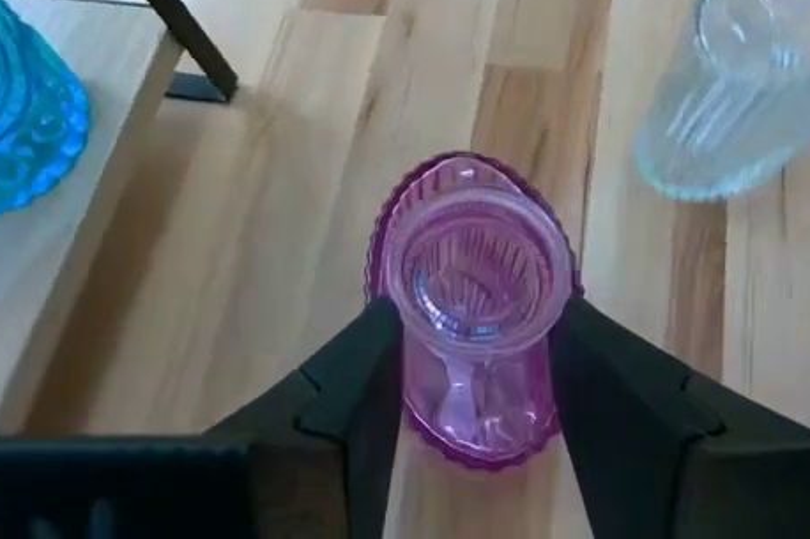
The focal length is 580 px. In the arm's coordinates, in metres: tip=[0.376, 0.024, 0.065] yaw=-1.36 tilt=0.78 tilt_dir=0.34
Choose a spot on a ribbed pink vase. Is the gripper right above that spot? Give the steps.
Ribbed pink vase: at (473, 271)
Where the gripper would land: (484, 325)
Error right in the image ≈ -0.001 m
Error up in the image ≈ 0.009 m
Image right, in the arm's axes = (cos(yaw), sin(yaw)) = (cos(-1.36), sin(-1.36)) = (0.209, -0.978)
Image up, in the arm's axes = (-sin(yaw), cos(yaw)) = (0.978, 0.209)
Move = error right × image right + error up × image up = -0.001 × (0.209, -0.978) + 0.009 × (0.978, 0.209) = (0.009, 0.003) m
New position = tip + move = (0.376, 0.024) + (0.009, 0.003) = (0.385, 0.027) m
Length of the move = √(0.009² + 0.003²) = 0.009 m
Lined up (within 0.02 m)? 0.009 < 0.02, so yes
